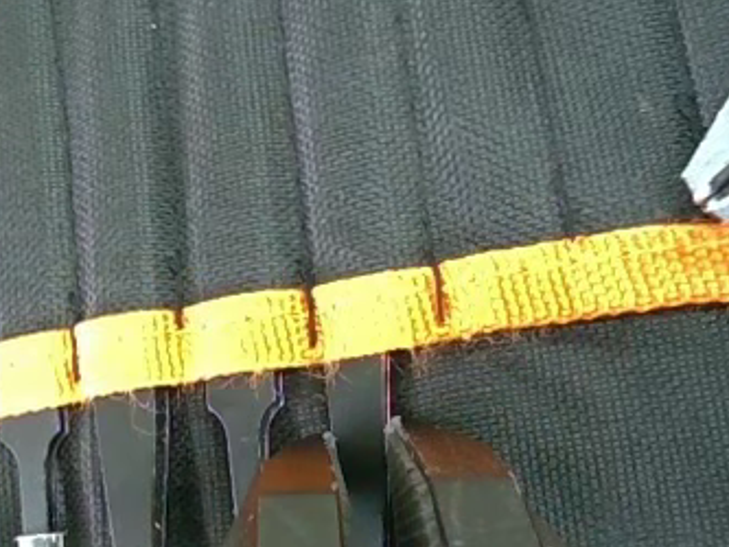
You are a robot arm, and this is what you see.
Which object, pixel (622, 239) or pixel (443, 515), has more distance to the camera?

pixel (622, 239)

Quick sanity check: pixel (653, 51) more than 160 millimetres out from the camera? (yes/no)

no

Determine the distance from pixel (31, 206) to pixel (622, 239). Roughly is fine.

about 73 millimetres

